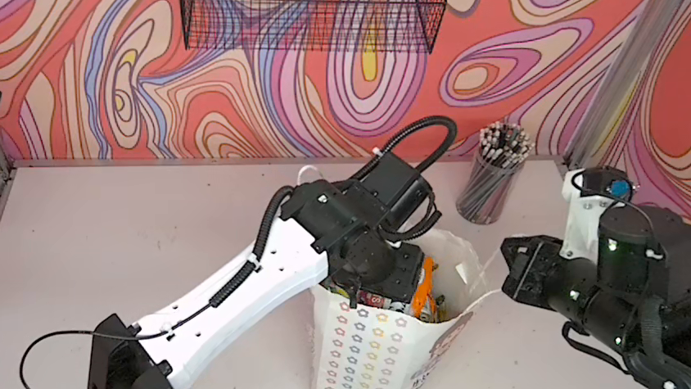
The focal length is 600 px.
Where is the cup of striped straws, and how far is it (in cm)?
(505, 147), 101.6 cm
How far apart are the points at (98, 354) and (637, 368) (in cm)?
43.8
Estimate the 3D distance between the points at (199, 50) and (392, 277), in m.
0.605
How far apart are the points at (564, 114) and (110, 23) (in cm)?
89.9
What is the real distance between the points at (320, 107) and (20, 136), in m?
0.611
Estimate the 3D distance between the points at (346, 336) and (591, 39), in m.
0.751
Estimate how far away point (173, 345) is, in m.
0.502
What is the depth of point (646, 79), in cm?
106.9
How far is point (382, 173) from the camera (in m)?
0.621
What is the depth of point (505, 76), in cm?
114.4
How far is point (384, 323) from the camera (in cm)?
71.6
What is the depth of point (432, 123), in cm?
62.8
